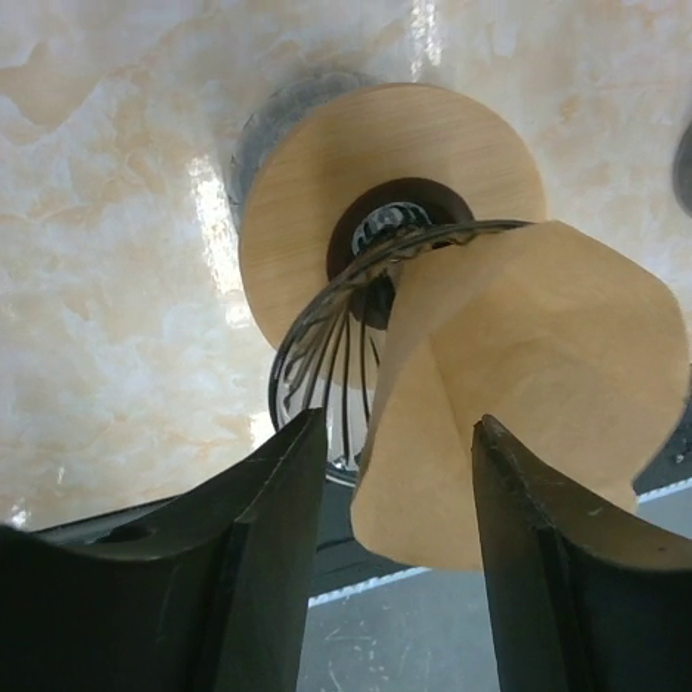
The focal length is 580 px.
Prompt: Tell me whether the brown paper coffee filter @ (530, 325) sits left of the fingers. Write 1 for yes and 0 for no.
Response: 0

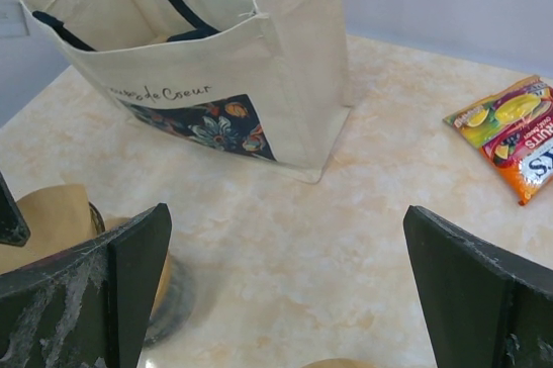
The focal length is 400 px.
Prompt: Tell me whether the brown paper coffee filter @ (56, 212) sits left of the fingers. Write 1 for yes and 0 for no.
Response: 1

